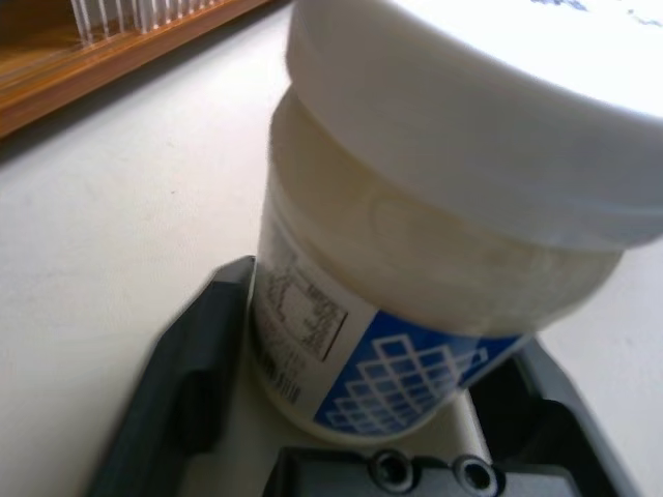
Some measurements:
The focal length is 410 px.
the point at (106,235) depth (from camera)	12 centimeters
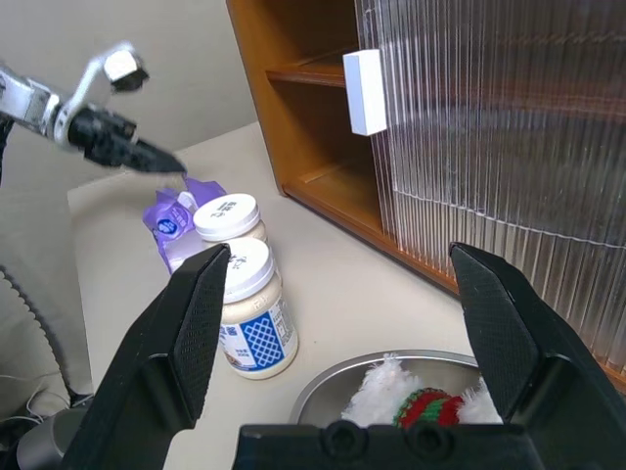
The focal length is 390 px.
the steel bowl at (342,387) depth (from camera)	23 centimeters
